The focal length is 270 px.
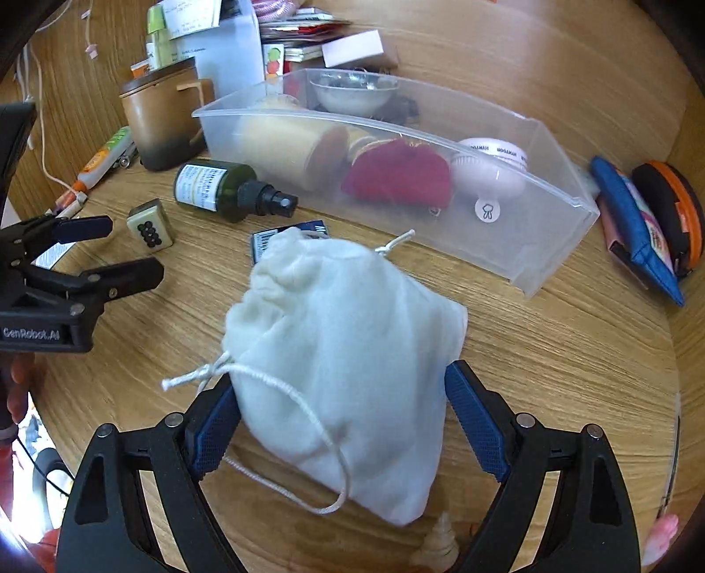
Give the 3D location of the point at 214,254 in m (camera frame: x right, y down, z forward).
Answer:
(-0.087, -0.025, 0.160)

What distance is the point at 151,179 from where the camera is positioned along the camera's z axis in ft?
0.715

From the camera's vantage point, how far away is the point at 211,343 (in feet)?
0.415

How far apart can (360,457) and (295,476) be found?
0.133 ft

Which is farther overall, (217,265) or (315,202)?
(315,202)

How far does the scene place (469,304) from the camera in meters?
0.148

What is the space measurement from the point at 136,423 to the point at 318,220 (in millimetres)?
162

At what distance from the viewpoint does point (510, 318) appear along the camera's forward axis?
144 mm

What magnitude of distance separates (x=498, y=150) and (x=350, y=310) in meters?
0.145

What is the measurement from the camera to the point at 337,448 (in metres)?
0.074

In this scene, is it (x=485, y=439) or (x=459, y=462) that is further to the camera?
(x=459, y=462)

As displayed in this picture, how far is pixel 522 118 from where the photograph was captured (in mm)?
177

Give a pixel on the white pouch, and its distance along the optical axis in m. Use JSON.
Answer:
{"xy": [348, 375], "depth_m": 0.079}

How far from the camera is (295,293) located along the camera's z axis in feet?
0.296

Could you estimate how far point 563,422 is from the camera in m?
0.105

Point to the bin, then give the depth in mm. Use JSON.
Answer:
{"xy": [551, 247], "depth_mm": 120}

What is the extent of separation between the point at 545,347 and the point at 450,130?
0.218 metres

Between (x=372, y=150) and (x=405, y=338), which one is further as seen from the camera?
(x=372, y=150)

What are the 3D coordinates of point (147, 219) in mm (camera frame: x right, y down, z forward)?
(-131, -48, 137)
